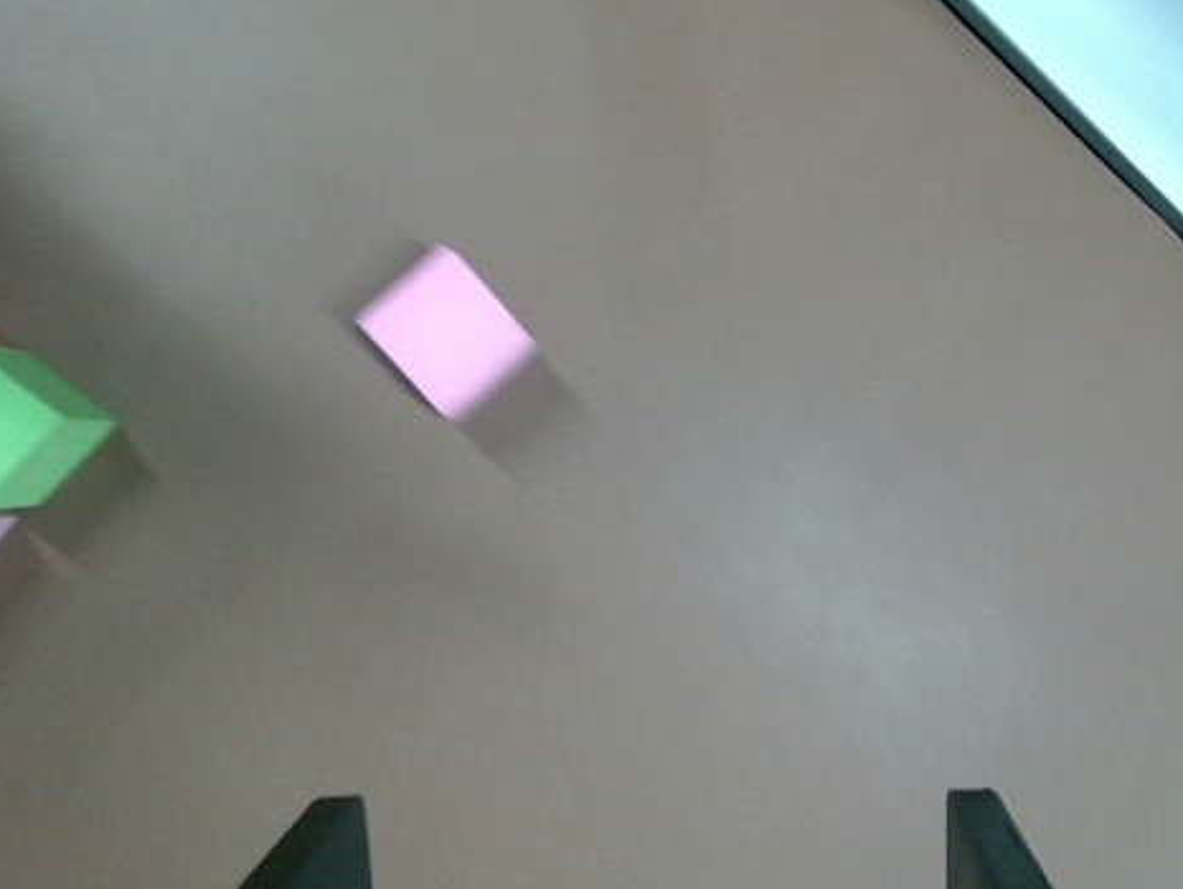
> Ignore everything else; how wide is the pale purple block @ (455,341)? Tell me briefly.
About 7.2 centimeters.
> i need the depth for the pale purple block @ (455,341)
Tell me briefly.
It's about 49.7 centimeters away.
